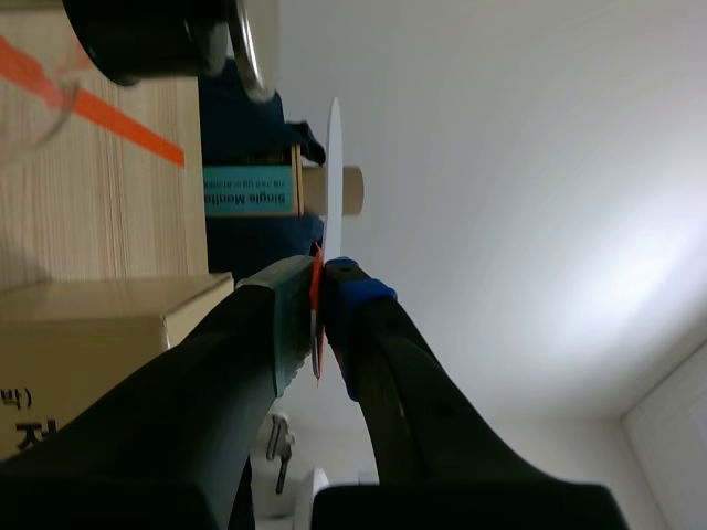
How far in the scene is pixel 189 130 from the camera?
494 mm

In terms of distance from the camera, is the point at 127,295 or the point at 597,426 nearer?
the point at 127,295

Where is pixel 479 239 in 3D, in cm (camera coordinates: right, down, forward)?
(36.0, -7.1, 130.5)

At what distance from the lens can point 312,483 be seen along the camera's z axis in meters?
1.952

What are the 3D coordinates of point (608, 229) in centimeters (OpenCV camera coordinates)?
(73.6, -9.9, 127.5)

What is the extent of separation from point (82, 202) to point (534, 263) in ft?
4.344

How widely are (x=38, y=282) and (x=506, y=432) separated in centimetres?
247.3

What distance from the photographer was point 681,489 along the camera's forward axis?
191.4 cm

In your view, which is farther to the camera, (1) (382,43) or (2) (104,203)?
(1) (382,43)

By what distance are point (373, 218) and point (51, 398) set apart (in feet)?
3.616

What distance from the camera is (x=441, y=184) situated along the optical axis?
115.6 cm

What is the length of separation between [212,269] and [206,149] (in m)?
0.161

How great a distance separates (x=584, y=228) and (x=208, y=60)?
1.360 m

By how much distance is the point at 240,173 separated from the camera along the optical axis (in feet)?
1.958

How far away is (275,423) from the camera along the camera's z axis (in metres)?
1.950

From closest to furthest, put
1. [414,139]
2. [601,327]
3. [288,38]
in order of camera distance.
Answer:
[288,38] < [414,139] < [601,327]

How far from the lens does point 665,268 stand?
139.9 centimetres

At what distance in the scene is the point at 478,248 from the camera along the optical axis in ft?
4.376

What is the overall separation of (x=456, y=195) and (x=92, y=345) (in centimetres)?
110.7

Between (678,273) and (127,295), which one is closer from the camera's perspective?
(127,295)

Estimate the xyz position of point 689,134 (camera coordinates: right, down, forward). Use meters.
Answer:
(0.817, -0.319, 1.057)

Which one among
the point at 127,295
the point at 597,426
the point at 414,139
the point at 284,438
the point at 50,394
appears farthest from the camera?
the point at 597,426

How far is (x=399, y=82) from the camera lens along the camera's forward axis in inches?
37.68
